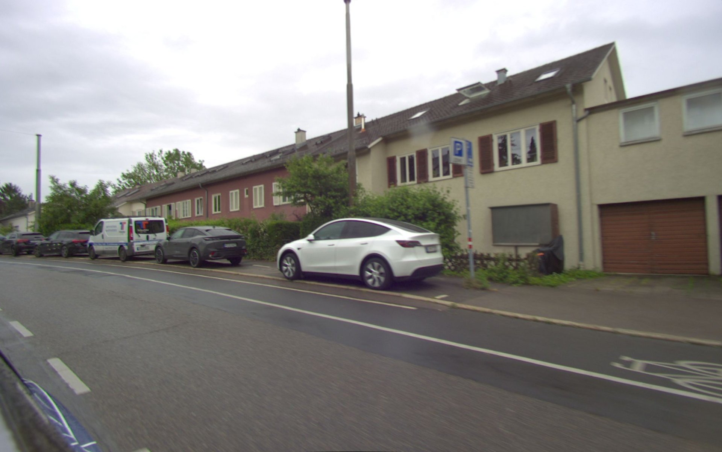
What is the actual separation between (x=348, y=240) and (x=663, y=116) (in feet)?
33.8

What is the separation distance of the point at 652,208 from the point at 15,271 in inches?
886

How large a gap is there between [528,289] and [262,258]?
11.3 metres

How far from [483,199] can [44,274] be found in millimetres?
16035

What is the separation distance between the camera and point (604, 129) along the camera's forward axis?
12.3 m

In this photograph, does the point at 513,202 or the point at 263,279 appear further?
the point at 513,202

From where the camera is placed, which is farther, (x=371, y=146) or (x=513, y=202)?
(x=371, y=146)

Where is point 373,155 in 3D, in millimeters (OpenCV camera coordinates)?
(876, -3160, 17633)

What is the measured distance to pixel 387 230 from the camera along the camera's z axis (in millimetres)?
8373

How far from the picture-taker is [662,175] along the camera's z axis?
11.2 m

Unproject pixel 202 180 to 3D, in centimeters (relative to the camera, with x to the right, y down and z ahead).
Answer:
(-1194, -332, 2928)

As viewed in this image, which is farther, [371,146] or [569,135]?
[371,146]

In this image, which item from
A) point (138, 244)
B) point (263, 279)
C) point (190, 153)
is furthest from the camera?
point (190, 153)

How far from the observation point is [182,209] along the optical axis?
32386mm

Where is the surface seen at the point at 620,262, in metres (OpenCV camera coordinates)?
(8.59, 1.19, 12.16)

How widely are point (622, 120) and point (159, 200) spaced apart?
35.2m

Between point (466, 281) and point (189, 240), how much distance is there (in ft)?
32.5

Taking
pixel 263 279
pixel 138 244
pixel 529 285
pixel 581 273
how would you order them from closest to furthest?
1. pixel 529 285
2. pixel 263 279
3. pixel 581 273
4. pixel 138 244

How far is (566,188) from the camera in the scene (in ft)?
42.4

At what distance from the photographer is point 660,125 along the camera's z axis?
11.4 metres

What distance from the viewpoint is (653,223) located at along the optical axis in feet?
38.0

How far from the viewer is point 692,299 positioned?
667 centimetres

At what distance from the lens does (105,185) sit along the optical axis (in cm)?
2940
